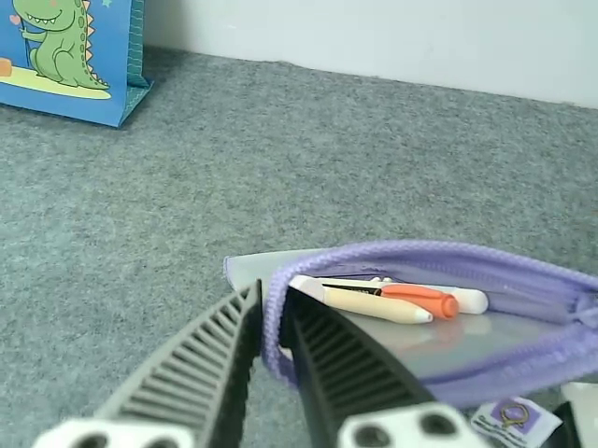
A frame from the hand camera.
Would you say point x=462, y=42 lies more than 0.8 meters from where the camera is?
no
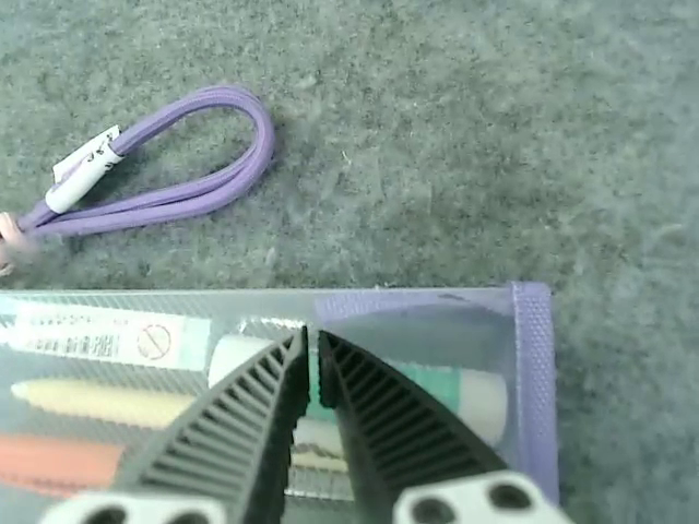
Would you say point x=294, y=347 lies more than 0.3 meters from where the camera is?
no
